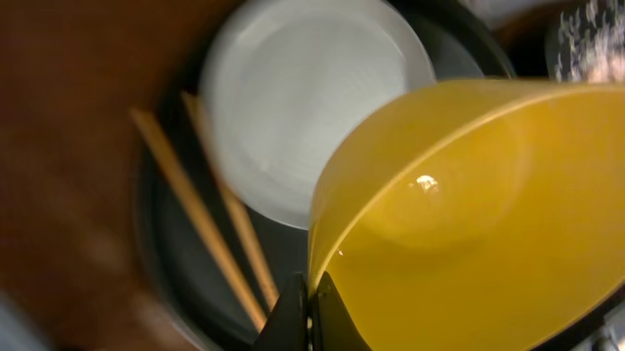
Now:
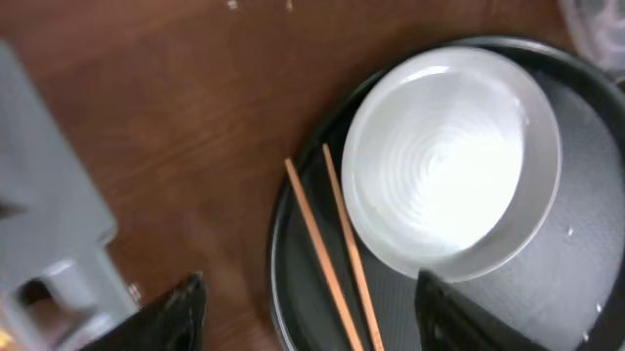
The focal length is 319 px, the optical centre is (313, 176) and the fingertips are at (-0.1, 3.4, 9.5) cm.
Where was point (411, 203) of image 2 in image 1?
[298, 157]
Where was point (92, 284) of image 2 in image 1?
out of view
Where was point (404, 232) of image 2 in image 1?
[297, 187]
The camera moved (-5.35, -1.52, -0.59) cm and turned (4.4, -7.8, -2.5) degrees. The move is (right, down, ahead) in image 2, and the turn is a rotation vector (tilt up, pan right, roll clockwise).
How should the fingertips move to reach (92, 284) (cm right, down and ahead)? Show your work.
Same point in image 1: out of view, so can't triangulate
Estimated depth ≈ 19.6 cm
Right of the camera ≈ -13.8 cm
Down from the camera ≈ 6.7 cm
Offset = (right, down, depth) − fingertips = (-13.8, 6.7, 19.6) − (-0.1, 3.4, 9.5) = (-13.7, 3.3, 10.1) cm
Between the fingers? no
